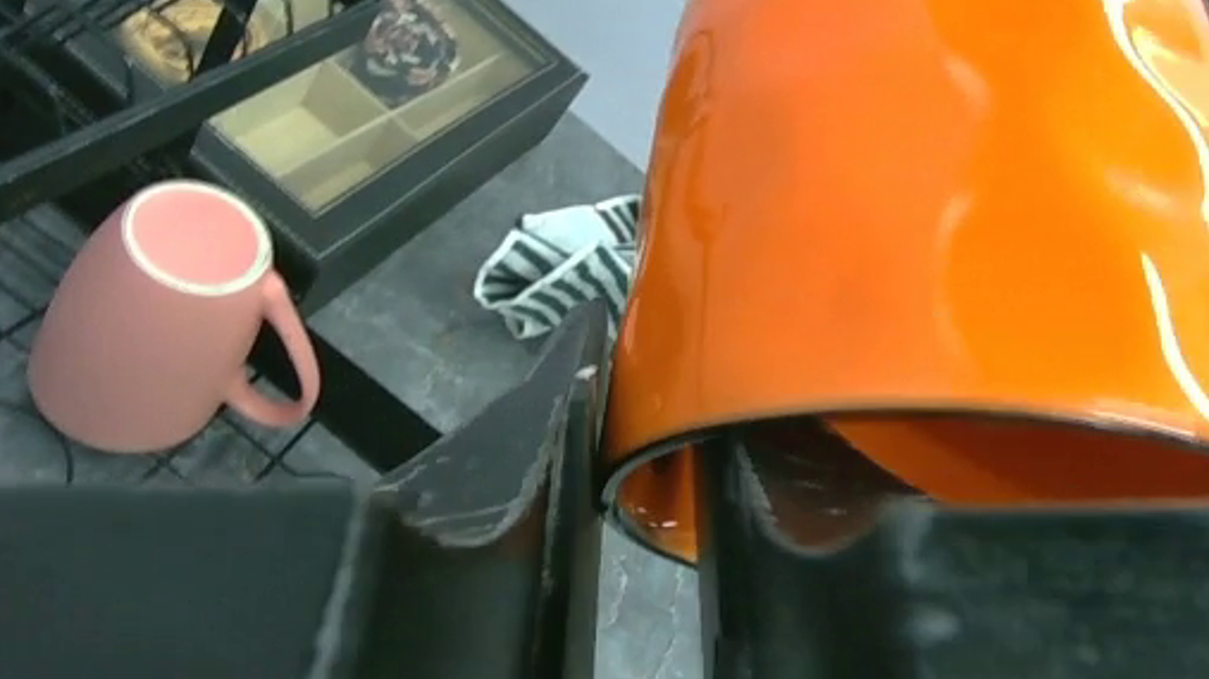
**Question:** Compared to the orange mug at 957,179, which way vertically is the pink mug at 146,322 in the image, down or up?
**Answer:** down

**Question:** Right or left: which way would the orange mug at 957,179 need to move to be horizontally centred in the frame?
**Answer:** left

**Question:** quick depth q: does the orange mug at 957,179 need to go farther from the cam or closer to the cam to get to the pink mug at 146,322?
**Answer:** farther

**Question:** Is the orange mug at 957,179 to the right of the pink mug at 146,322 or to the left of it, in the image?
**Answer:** right

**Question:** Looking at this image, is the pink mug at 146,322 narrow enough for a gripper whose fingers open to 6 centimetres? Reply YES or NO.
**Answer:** NO

